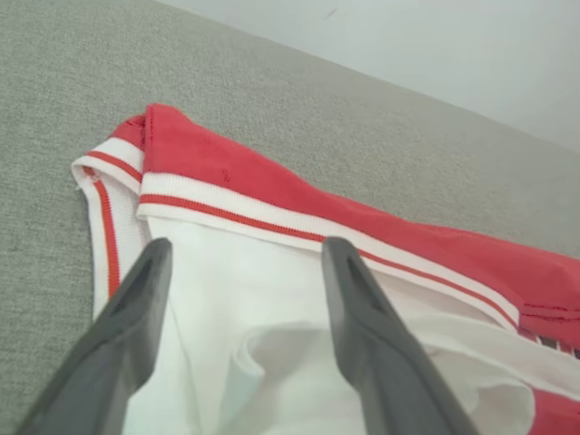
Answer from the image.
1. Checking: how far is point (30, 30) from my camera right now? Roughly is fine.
23 centimetres.
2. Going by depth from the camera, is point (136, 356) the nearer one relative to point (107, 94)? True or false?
True.
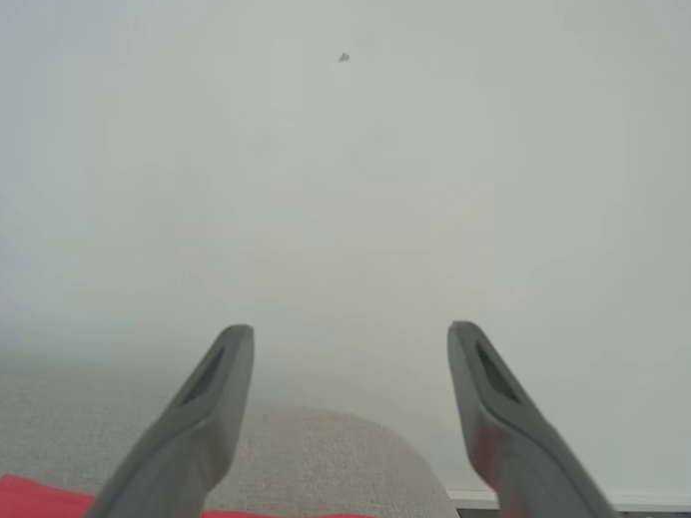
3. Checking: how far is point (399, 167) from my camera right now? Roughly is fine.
37 centimetres.
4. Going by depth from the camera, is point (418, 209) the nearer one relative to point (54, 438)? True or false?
False.
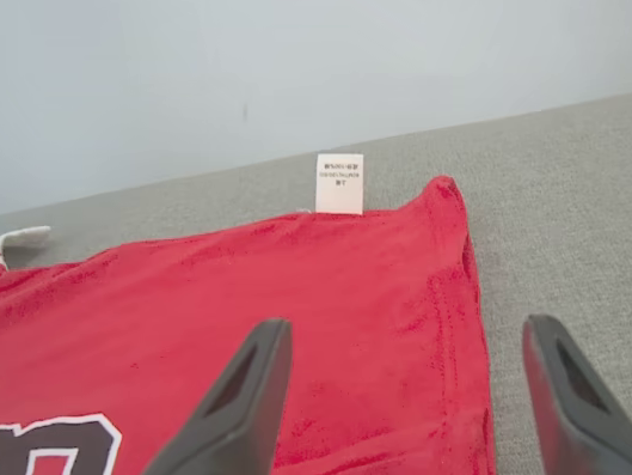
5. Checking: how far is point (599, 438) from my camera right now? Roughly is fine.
7 centimetres.
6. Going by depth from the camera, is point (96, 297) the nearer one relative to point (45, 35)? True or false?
True.
